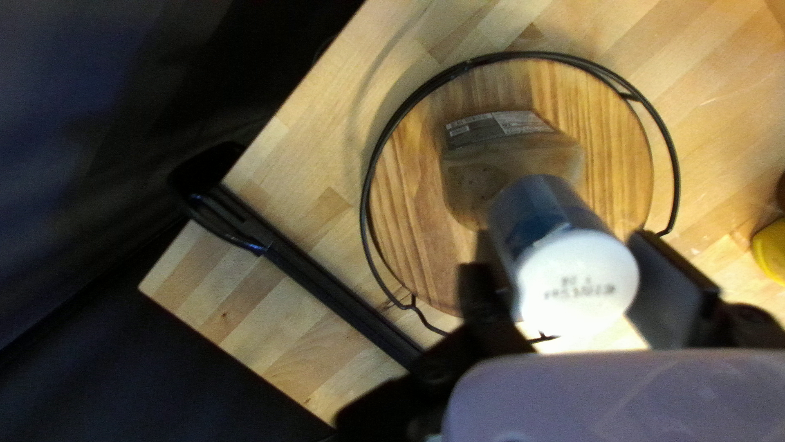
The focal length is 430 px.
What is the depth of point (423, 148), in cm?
33.9
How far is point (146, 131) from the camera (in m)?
0.534
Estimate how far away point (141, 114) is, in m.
0.491
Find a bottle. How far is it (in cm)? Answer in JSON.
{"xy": [577, 279], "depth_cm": 13.7}
